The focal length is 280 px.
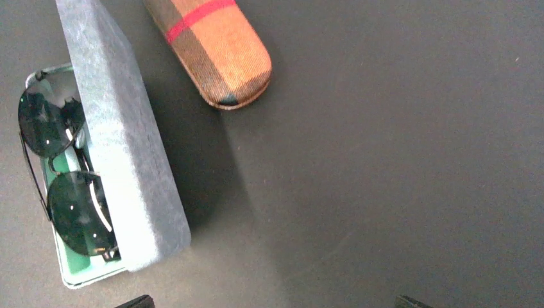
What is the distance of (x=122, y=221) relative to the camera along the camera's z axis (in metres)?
0.12

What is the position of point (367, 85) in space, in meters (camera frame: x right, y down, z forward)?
(0.086, -0.061, 0.242)

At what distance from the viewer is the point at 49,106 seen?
18.7 centimetres

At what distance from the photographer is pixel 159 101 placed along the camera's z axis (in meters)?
0.23

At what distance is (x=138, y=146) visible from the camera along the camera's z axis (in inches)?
5.63

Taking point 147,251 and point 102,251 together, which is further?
point 102,251

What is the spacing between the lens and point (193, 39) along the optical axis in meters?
0.20

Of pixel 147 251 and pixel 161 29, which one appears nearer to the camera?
pixel 147 251

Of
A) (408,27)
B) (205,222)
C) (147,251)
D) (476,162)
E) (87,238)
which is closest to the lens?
(147,251)

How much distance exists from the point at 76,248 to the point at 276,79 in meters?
0.19

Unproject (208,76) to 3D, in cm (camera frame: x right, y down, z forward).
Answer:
(-4.4, -5.7, 19.9)

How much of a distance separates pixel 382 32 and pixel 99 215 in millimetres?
275

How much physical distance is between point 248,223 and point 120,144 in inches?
4.29

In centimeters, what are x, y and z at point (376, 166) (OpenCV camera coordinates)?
(8.7, 0.9, 22.4)

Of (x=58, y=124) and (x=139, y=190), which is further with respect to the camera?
(x=58, y=124)

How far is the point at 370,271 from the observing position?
204 millimetres

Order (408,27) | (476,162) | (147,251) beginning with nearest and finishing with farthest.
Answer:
(147,251), (476,162), (408,27)

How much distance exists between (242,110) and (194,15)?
0.08 m

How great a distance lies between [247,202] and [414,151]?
0.14 meters

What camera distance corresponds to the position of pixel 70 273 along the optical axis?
0.575 feet

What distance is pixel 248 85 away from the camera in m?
0.20

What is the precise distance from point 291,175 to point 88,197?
0.461 feet

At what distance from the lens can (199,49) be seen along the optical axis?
20.1 centimetres
